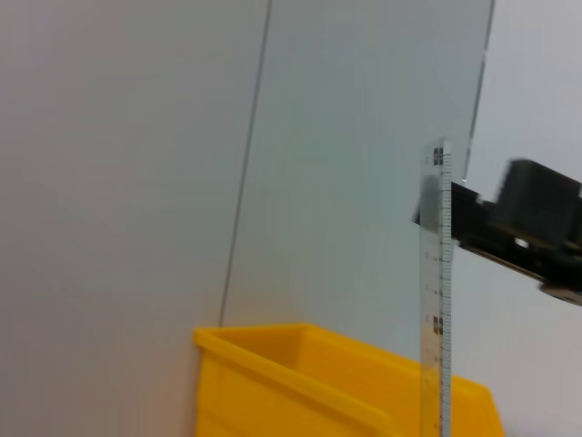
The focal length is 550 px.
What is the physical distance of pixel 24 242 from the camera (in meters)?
0.33

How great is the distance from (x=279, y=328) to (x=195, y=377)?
9.3 cm

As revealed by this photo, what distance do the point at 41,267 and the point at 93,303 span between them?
0.04 meters

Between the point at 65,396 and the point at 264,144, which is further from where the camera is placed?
the point at 264,144

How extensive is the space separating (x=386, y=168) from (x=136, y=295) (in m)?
0.33

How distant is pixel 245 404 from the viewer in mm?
400

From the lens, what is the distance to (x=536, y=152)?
699 mm

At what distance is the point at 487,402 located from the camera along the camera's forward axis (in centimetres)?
40.9

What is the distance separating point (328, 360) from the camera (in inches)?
19.74

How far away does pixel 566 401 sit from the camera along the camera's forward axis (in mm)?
656

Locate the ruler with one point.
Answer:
(440,291)

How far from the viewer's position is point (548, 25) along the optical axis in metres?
0.70

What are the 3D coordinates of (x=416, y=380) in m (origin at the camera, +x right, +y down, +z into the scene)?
(0.104, 0.126, 0.443)

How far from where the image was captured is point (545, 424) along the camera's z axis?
0.67 m

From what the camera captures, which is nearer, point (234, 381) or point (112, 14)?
point (112, 14)

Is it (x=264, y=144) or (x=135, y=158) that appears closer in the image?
(x=135, y=158)

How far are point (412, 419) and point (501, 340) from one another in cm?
31.8

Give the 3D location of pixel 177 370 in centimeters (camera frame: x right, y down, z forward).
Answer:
(-8.2, 11.6, 43.0)

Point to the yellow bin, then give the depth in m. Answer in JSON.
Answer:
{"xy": [300, 383], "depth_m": 0.360}
